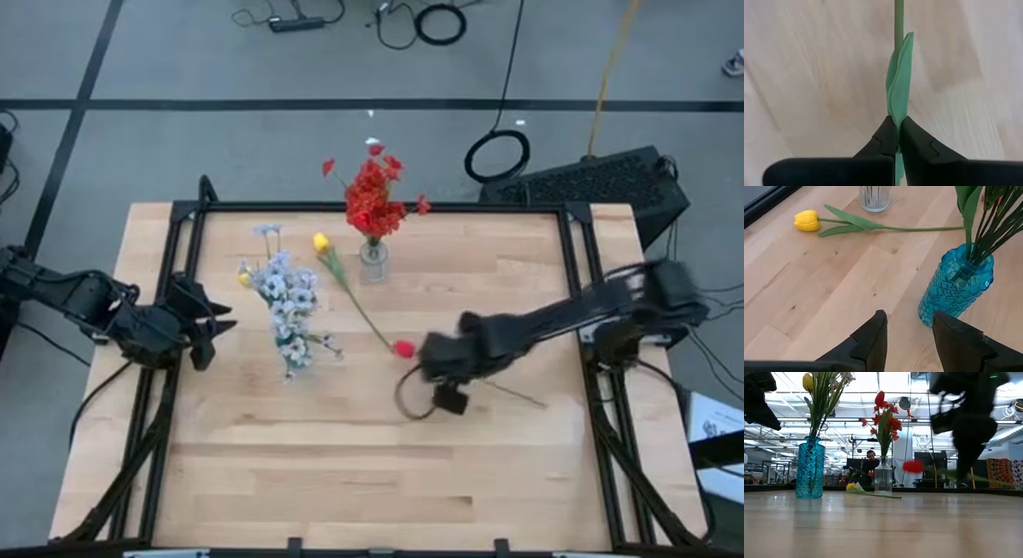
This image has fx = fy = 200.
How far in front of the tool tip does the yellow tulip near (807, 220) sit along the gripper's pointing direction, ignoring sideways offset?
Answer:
about 259 mm
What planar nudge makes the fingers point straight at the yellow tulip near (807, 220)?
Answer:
left: 154 mm; up: 50 mm
